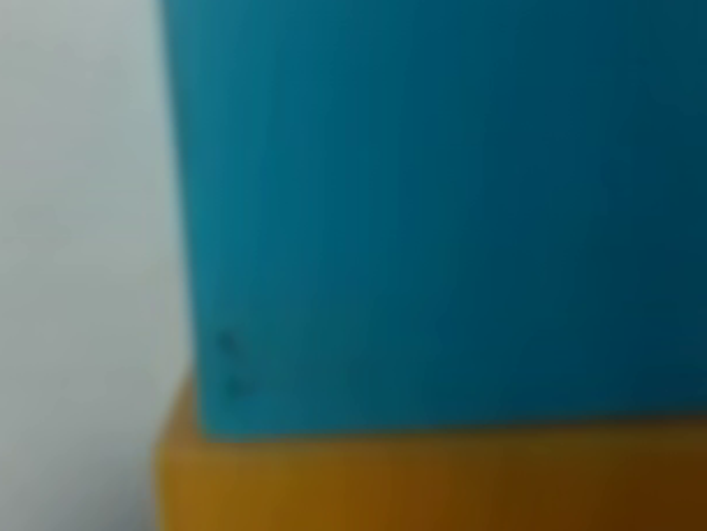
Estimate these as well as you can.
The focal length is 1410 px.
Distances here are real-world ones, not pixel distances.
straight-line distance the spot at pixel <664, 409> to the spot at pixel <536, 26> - 2.6cm
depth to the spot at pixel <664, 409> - 8.6cm
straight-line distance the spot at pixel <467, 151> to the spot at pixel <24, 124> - 4.6cm
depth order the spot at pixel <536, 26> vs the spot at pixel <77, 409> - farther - the spot at pixel <77, 409>
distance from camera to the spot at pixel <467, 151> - 7.9cm
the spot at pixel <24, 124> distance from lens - 11.2cm
